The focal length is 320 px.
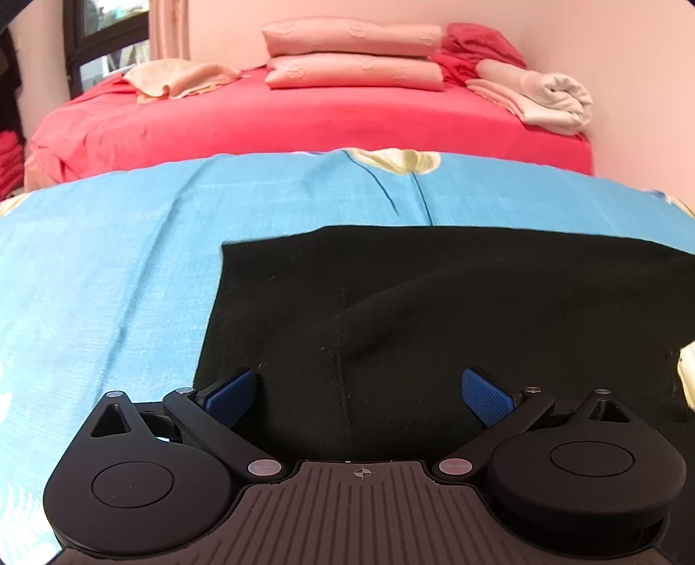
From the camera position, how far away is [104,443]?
2.19 inches

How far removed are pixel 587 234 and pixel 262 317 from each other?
0.891ft

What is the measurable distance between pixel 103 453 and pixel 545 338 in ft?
0.609

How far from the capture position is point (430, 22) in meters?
0.987

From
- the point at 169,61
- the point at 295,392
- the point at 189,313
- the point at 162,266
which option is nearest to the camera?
the point at 295,392

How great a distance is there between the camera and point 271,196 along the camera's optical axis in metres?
0.270

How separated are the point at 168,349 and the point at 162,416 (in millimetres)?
99

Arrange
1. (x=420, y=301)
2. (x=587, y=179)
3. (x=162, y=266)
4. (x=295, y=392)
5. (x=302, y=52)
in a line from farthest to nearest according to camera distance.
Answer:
(x=302, y=52)
(x=587, y=179)
(x=162, y=266)
(x=420, y=301)
(x=295, y=392)

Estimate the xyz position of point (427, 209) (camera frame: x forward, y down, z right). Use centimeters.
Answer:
(26.2, -7.2, 5.6)

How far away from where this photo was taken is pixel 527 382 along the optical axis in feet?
0.441

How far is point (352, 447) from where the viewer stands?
119 mm

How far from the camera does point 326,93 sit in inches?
27.09

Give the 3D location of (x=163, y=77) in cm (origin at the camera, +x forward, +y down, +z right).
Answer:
(73.1, -70.7, -63.9)

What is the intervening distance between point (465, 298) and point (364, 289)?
0.054 m

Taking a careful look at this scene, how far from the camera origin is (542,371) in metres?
0.137

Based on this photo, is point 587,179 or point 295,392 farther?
point 587,179

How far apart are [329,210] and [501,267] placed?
0.143 metres

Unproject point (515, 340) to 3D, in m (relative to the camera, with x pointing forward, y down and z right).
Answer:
(0.149, 0.022, 0.078)

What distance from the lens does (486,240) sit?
8.18 inches

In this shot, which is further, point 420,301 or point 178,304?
point 178,304

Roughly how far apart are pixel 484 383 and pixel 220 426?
0.092 m

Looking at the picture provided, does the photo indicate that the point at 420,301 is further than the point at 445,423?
Yes

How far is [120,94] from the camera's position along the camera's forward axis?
0.722 m
